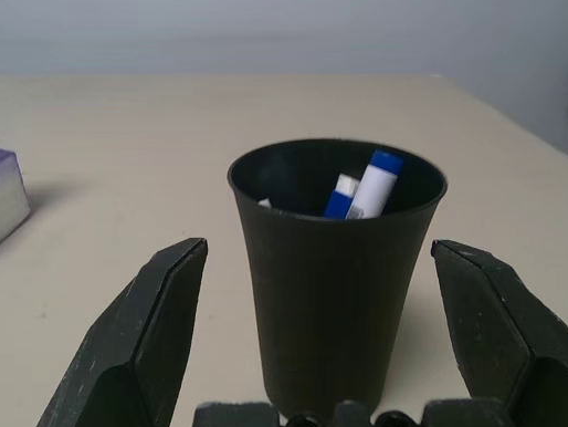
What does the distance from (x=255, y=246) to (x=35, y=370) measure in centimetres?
15.6

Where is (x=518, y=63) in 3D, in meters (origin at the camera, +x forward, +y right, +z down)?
(1.364, 0.723, -0.462)

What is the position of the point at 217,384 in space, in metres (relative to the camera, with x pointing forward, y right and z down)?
(0.222, -0.034, 0.087)

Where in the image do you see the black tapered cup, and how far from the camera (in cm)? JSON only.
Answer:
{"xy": [329, 298], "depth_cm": 16.0}

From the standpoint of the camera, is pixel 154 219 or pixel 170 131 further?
pixel 170 131

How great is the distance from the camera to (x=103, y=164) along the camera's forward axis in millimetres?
503

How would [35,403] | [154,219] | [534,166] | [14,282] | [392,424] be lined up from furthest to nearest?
[534,166] → [154,219] → [14,282] → [35,403] → [392,424]

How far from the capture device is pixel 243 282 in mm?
302

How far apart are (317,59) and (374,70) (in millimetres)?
178

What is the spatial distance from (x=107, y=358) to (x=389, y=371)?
0.186 metres

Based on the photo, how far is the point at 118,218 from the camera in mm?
386

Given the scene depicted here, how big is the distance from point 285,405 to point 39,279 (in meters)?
0.205

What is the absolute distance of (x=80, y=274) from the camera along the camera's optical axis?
309 millimetres

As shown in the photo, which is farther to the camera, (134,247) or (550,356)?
(134,247)

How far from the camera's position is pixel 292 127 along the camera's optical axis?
0.641 meters

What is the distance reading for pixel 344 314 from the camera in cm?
16.5

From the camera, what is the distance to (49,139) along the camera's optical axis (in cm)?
58.3

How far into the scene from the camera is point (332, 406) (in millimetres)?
193
